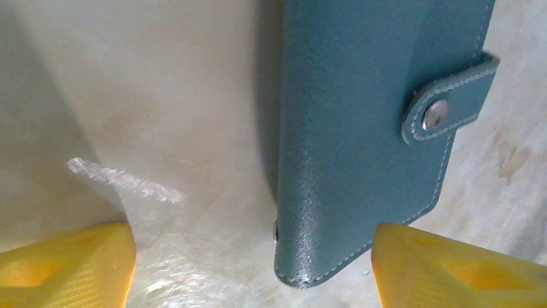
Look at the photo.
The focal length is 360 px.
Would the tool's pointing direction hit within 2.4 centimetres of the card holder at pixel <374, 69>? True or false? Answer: False
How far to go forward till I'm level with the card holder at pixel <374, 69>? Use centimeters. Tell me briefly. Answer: Around 1.3 centimetres forward.
